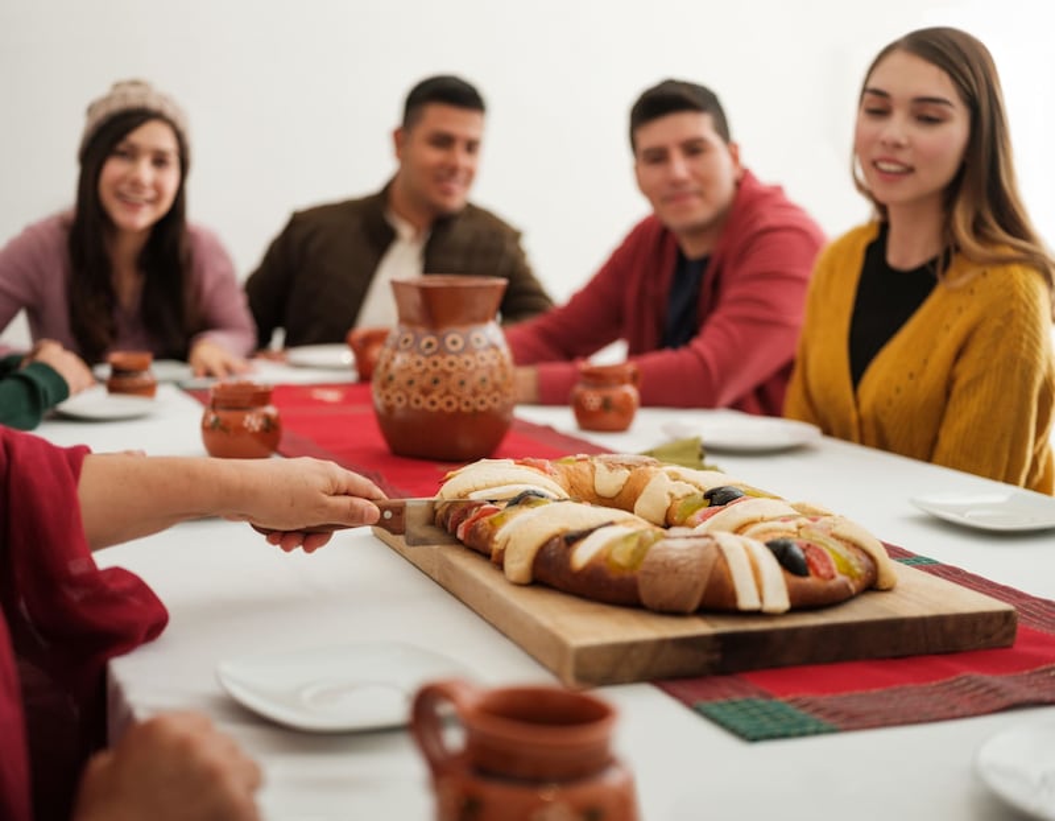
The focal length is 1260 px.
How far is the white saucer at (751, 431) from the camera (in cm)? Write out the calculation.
Opposite edges: (662, 428), (821, 437)
True span ≈ 24.1 cm
Apparent span = √((821 − 662)² + (437 − 428)²) = 159 px
Distance = focal length × true span / apparent span = 1260 × 24.1 / 159 = 191.0 cm
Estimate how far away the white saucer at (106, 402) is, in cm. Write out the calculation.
Opposite edges: (57, 406), (159, 406)
True span ≈ 17.2 cm
Apparent span = 159 − 57 = 102 px
Distance = focal length × true span / apparent span = 1260 × 17.2 / 102 = 212.5 cm
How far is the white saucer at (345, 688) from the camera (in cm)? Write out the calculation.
Opposite edges: (223, 689), (472, 675)
True span ≈ 17.1 cm
Apparent span = √((472 − 223)² + (689 − 675)²) = 249 px
Distance = focal length × true span / apparent span = 1260 × 17.1 / 249 = 86.5 cm
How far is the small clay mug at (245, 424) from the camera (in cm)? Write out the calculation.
Opposite edges: (200, 424), (281, 424)
True span ≈ 10.7 cm
Apparent span = 281 − 200 = 81 px
Distance = focal length × true span / apparent span = 1260 × 10.7 / 81 = 166.4 cm
